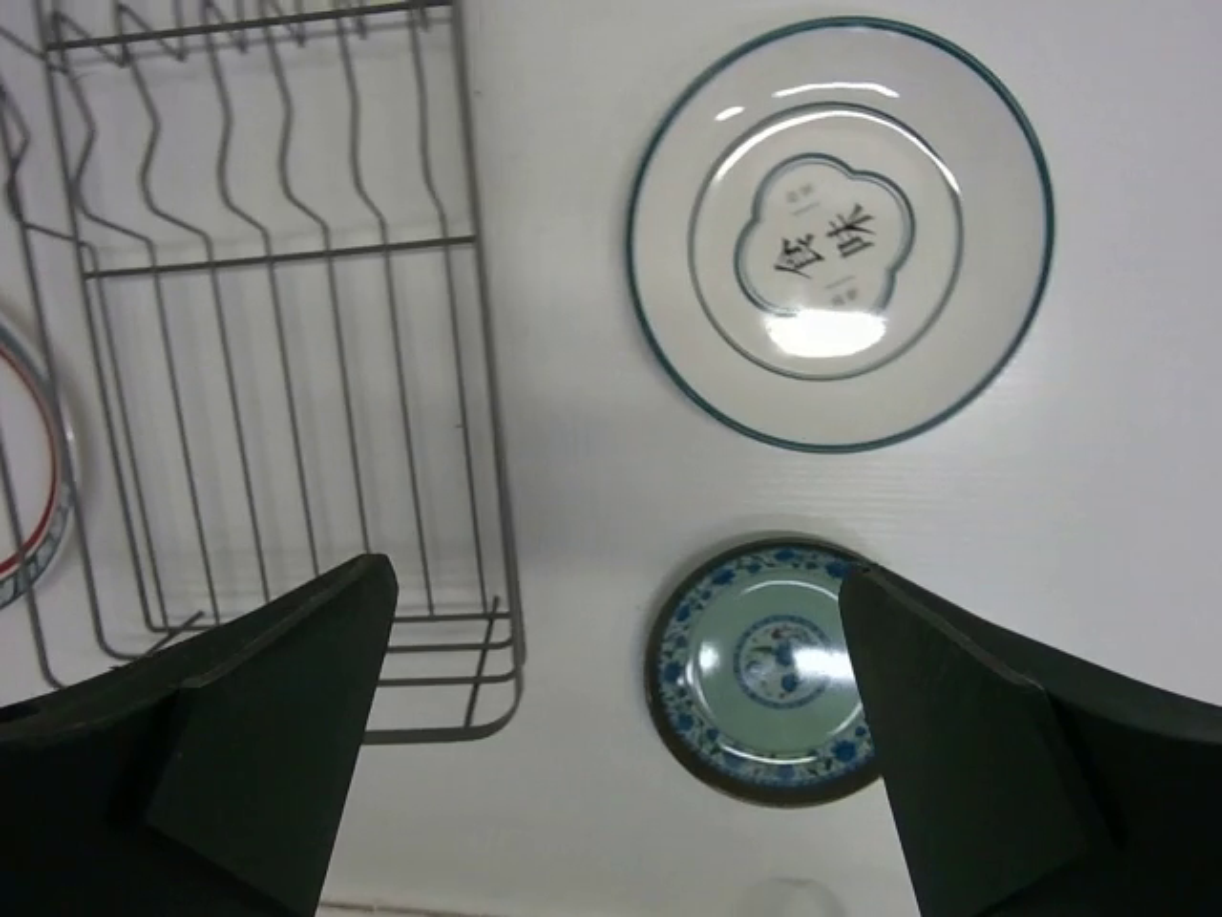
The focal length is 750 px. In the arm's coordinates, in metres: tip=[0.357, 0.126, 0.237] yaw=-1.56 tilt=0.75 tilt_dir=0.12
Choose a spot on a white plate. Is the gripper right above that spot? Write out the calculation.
White plate: at (35, 444)
Spot straight below the gripper: (660, 455)
Error right in the image ≈ -0.351 m
Error up in the image ≈ 0.005 m
Image right, in the arm's axes = (cos(yaw), sin(yaw)) = (cos(-1.56), sin(-1.56)) = (0.011, -1.000)
Image up, in the arm's axes = (-sin(yaw), cos(yaw)) = (1.000, 0.011)
Move = error right * image right + error up * image up = -0.351 * (0.011, -1.000) + 0.005 * (1.000, 0.011) = (0.001, 0.351) m
New position = tip + move = (0.357, 0.126) + (0.001, 0.351) = (0.358, 0.477) m
Length of the move = sqrt(0.001^2 + 0.351^2) = 0.351 m
Lined up (within 0.02 m)? 0.351 >= 0.02, so no
